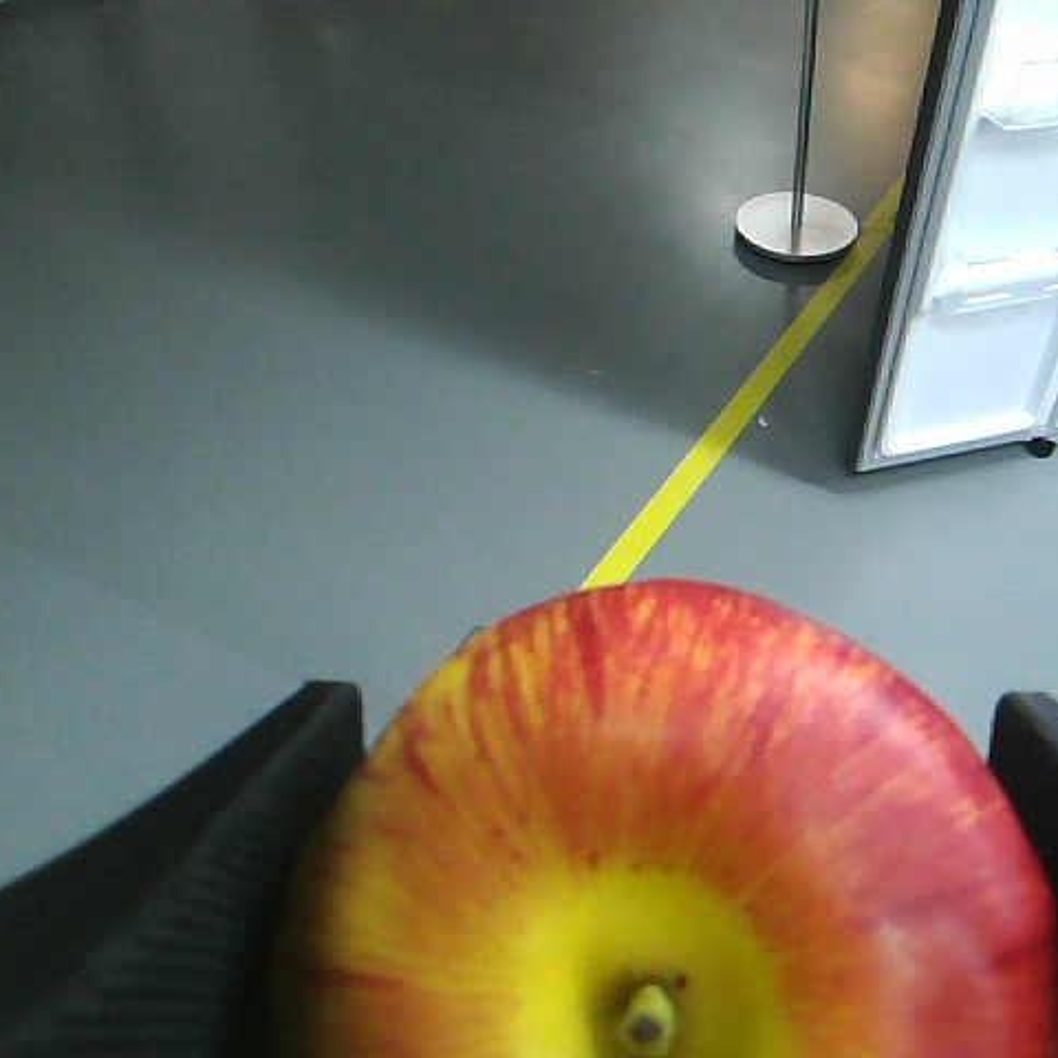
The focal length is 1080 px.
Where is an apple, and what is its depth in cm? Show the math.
Position in the image: (664, 825)
Edges: (327, 818), (1015, 818)
Span in pixels = 1015 − 327 = 688 px
True span ≈ 6.0 cm
Distance = focal length × true span / span in pixels = 1080 × 6.0 / 688 = 9.4 cm
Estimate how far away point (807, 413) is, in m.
1.966
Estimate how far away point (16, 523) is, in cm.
169.6
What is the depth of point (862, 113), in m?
2.905
